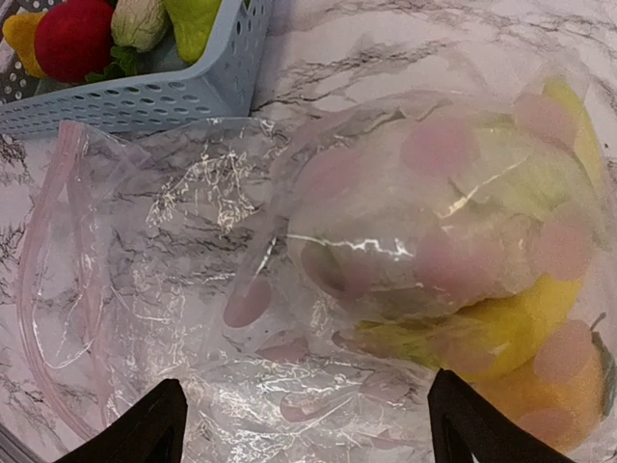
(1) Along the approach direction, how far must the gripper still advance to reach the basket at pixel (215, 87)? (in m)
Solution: 0.106 m
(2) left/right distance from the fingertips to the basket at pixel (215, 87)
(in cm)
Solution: 4.5 cm to the left
